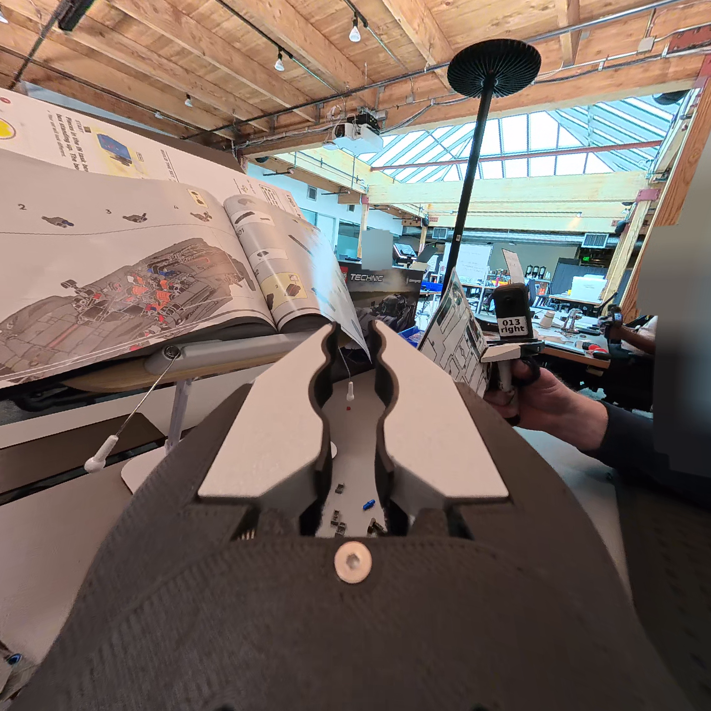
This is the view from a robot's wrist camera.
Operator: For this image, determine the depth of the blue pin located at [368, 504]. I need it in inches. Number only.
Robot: 13.3
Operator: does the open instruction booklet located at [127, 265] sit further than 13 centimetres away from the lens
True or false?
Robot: True.
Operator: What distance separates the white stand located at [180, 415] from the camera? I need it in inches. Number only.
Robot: 12.0
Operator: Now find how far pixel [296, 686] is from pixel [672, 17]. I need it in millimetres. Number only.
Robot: 4998
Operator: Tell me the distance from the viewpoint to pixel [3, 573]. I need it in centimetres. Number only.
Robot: 23.4
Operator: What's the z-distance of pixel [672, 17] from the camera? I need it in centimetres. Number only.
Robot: 270.0
